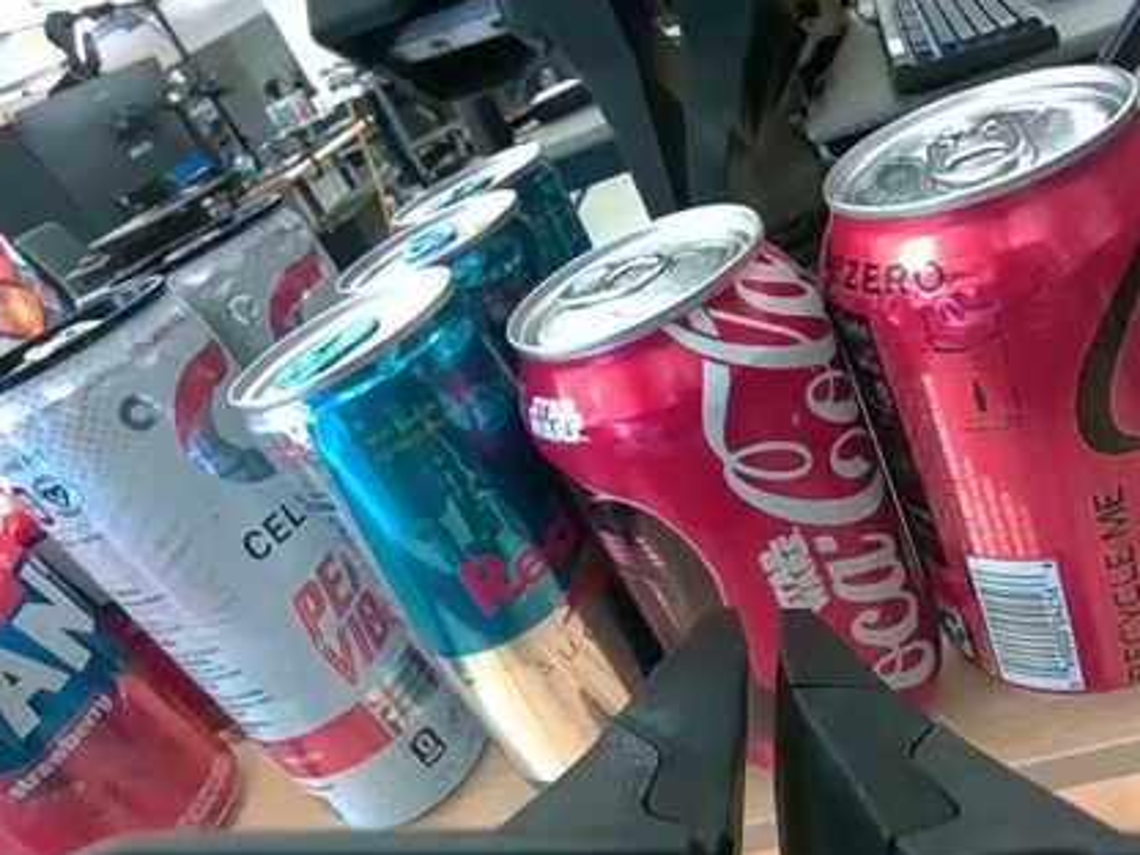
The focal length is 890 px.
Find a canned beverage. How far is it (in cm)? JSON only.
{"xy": [1007, 250], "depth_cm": 13.9}
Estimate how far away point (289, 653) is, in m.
0.216
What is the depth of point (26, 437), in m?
0.180
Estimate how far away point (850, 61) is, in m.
1.081
